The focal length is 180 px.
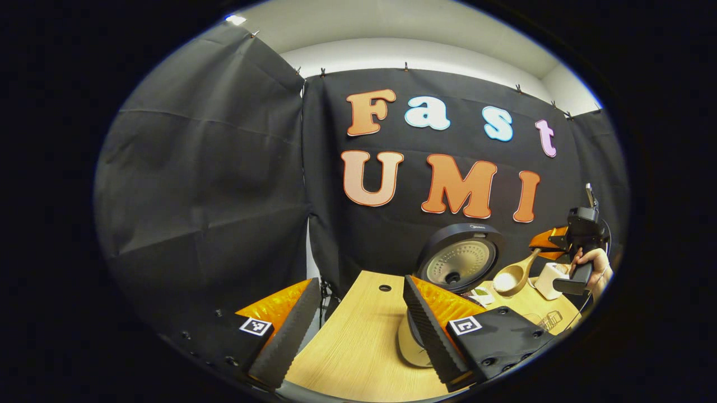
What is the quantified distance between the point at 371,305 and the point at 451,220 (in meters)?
0.577

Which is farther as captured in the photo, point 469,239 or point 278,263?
point 278,263

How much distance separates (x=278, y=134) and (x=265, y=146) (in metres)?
0.134

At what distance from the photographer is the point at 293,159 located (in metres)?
0.919

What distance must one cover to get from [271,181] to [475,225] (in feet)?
2.631

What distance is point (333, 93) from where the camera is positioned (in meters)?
0.912

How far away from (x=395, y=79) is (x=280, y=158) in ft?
2.791

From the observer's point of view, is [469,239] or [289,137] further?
[289,137]

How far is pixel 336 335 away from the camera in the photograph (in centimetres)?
38.8

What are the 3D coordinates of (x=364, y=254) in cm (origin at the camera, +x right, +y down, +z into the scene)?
(3.0, 32.5, 96.3)

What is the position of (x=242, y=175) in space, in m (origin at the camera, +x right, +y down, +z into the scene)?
(-0.451, -0.123, 0.581)

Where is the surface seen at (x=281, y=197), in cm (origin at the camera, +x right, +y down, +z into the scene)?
(-38.0, -3.3, 81.9)

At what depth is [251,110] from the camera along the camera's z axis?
566 mm

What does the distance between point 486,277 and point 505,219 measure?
544mm

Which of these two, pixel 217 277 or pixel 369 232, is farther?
pixel 369 232

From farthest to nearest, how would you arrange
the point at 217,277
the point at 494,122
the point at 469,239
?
the point at 494,122, the point at 217,277, the point at 469,239

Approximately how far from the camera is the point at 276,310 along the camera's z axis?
85 millimetres

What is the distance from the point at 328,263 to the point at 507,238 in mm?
1081

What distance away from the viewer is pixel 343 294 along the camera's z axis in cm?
111.3

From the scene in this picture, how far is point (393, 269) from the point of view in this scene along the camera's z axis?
0.893m

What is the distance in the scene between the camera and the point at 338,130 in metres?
0.925

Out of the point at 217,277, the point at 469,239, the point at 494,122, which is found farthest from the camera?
the point at 494,122

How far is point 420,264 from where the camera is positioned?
1.174 feet
